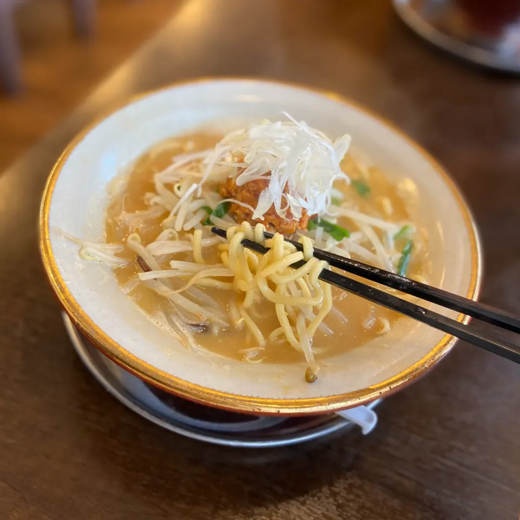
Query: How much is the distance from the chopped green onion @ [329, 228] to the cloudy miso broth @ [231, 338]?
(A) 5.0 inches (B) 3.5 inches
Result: B
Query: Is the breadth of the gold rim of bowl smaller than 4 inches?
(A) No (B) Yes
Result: A
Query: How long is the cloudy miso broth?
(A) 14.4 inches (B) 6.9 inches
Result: B
